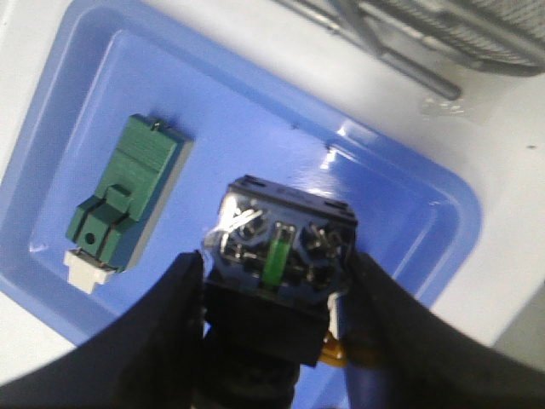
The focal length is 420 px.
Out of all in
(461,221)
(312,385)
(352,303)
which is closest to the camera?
(352,303)

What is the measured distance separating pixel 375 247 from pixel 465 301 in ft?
0.231

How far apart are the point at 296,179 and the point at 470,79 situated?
13.6 centimetres

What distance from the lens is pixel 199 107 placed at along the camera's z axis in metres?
0.328

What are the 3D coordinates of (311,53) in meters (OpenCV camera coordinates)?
(0.028, -0.096, 0.304)

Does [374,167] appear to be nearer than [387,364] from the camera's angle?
No

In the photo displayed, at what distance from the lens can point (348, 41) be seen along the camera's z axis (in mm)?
297

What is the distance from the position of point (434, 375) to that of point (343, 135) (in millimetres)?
220

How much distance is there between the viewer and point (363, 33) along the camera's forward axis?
24.0 cm

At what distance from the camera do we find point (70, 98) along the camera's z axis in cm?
33.8

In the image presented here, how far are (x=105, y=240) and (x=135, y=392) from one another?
265 millimetres

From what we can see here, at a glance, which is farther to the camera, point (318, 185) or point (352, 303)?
point (318, 185)

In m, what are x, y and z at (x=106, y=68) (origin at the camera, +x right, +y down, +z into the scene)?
(-0.135, -0.095, 0.342)

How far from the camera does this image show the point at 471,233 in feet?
0.856

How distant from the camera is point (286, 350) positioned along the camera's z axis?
10.8cm

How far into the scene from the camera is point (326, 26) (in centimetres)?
28.2

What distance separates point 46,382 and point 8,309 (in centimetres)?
42.3

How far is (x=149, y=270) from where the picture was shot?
0.359 meters

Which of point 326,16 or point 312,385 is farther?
point 312,385

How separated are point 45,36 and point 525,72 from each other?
0.357 meters

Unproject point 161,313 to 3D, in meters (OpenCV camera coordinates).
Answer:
(-0.023, 0.026, 0.085)

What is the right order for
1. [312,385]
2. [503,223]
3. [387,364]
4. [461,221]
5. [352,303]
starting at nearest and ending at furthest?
1. [387,364]
2. [352,303]
3. [461,221]
4. [503,223]
5. [312,385]

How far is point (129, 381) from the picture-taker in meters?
0.064
